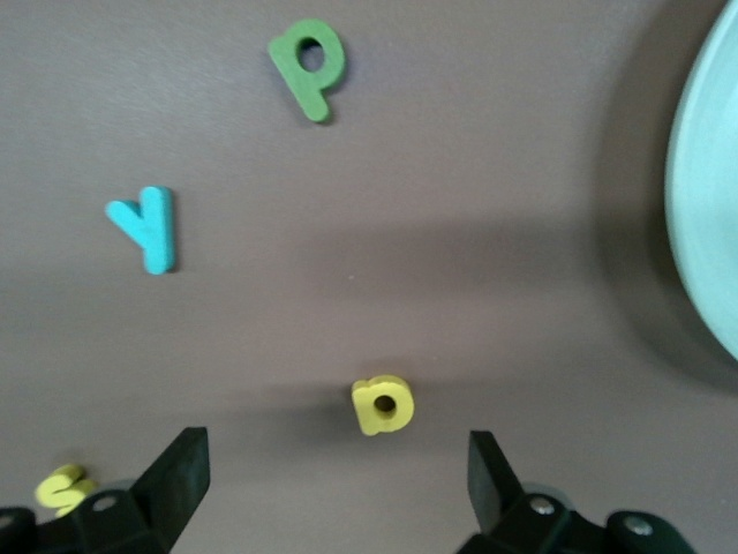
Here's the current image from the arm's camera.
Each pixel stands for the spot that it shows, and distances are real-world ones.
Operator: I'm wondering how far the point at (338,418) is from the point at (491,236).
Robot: 11 cm
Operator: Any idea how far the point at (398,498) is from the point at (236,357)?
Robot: 10 cm
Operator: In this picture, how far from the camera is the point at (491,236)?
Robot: 18 cm
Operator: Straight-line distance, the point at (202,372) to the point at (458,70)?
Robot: 16 cm
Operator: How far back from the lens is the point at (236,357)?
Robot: 20 cm
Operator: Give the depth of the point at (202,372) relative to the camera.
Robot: 20 cm
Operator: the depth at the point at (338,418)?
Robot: 20 cm
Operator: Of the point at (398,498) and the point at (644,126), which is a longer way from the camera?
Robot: the point at (398,498)
